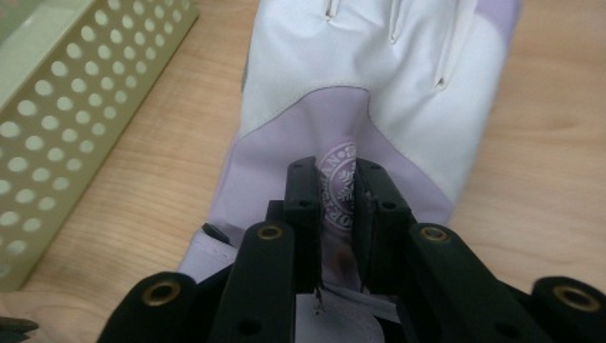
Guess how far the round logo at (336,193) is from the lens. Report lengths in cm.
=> Looks like 9.0 centimeters.
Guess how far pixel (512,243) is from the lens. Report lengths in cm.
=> Looks like 17.9 centimeters.
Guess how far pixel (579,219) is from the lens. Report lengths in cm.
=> Looks like 18.0 centimeters.
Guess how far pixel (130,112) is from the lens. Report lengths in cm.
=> Looks like 24.8 centimeters.
